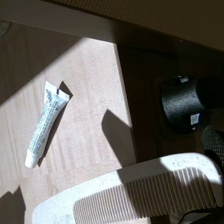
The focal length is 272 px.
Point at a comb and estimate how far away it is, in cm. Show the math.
Location: (131, 193)
Opposite edges: (123, 168), (130, 220)
Size in pixels = sqrt((130 - 123)**2 + (220 - 168)**2) = 52 px
Actual size ~ 2.8 cm
Distance from the camera = focal length * actual size / size in pixels = 272 * 2.8 / 52 = 14.6 cm
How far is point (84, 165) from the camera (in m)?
0.18
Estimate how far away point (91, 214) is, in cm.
16.5
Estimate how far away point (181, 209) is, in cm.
11.9
